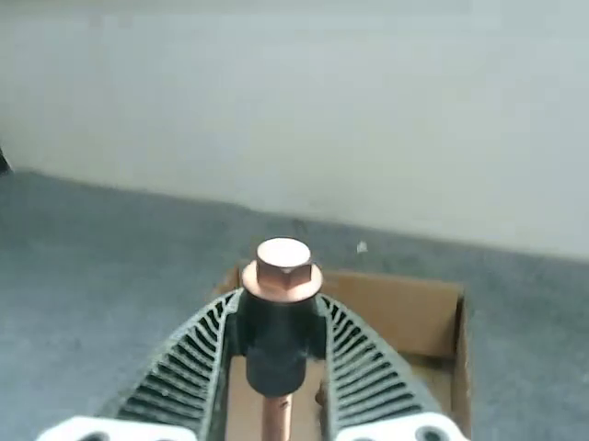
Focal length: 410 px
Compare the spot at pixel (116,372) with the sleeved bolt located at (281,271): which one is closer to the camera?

The sleeved bolt located at (281,271).

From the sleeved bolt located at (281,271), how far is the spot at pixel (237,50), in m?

0.32 m.

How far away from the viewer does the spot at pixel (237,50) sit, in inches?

15 in.

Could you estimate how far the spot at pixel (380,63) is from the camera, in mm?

329 mm.

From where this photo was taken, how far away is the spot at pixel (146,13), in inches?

15 in.

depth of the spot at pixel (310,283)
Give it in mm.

113 mm.

